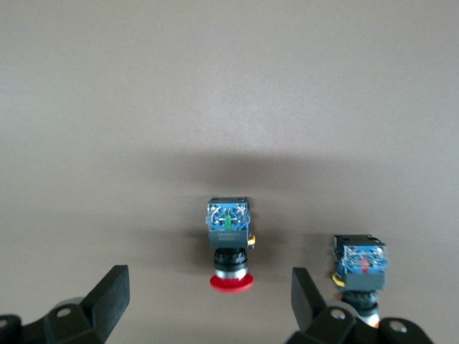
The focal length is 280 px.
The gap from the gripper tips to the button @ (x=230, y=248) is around 3 inches.
